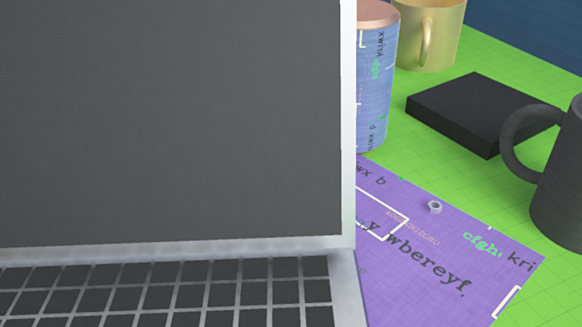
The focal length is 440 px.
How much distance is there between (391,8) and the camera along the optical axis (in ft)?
1.128

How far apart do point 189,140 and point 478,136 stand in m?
0.253

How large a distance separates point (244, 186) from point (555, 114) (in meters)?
0.215

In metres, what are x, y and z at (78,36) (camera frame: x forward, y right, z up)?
(0.254, -0.123, 0.074)

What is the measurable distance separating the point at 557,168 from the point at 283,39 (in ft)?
0.657

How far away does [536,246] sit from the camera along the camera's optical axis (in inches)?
12.01

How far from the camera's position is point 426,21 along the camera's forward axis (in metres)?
0.475

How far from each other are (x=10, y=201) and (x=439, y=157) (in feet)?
1.086

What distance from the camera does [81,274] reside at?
0.279 m

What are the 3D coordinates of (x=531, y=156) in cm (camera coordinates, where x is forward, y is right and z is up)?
(38.8, 21.5, 0.6)

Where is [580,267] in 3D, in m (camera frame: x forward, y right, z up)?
(0.290, 0.192, -0.069)

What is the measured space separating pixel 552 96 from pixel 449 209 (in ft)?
0.785

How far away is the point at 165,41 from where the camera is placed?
0.256 m

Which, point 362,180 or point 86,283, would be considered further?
point 362,180

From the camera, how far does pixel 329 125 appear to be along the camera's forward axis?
0.270 meters

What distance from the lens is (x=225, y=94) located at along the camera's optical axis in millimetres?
264

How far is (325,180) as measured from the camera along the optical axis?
0.279 meters

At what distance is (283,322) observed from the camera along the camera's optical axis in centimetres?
24.8

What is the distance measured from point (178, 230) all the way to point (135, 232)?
28mm
